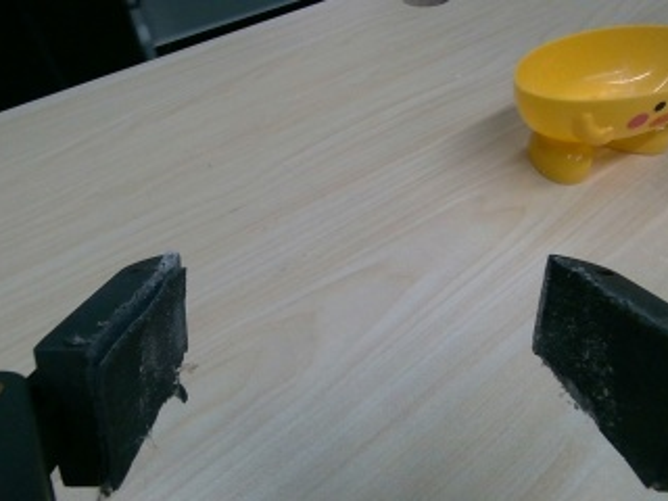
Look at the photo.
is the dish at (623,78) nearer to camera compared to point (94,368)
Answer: No.
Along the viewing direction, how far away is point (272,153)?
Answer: About 30.9 cm.
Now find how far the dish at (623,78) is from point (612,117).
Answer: About 7.3 cm.
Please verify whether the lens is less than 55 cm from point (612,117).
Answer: Yes.
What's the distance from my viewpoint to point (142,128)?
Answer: About 34.2 cm.
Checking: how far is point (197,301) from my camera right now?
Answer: About 22.7 cm.
